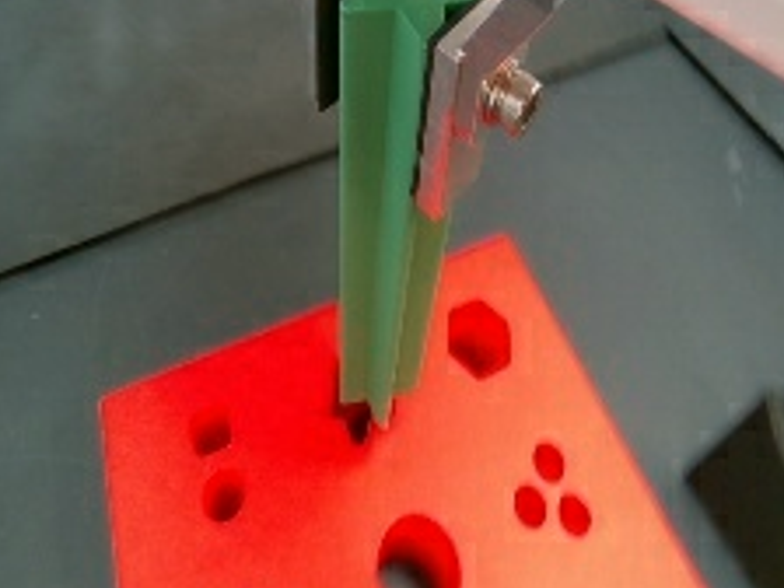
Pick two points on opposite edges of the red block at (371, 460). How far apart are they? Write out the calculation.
True size ≈ 24.3 cm
Edges: (106, 460), (631, 460)
Size in the image = 631 - 106 = 525 px
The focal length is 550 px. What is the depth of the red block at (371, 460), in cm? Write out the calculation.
Depth = focal length × true size / size in the image = 550 × 24.3 / 525 = 25.5 cm
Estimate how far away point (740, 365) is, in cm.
34.7
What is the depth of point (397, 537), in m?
0.251
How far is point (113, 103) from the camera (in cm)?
35.3
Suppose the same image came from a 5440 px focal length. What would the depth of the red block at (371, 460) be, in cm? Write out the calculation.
Depth = focal length × true size / size in the image = 5440 × 24.3 / 525 = 251.8 cm
